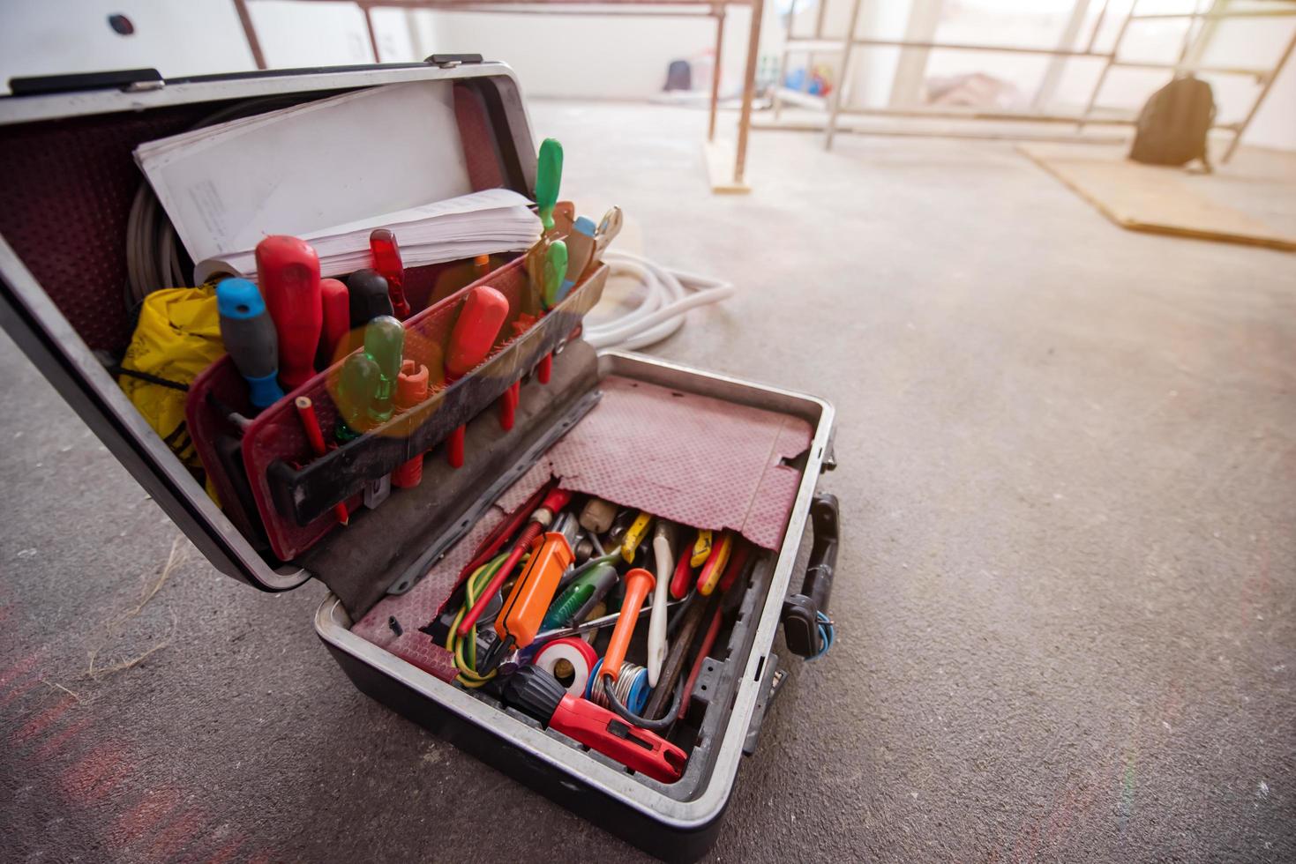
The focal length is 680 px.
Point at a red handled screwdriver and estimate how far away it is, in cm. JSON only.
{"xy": [472, 347], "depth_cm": 57.4}
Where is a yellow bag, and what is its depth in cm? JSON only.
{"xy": [171, 359], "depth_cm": 46.0}
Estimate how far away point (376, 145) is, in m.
0.645
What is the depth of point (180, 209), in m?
0.499
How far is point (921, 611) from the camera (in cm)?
77.2
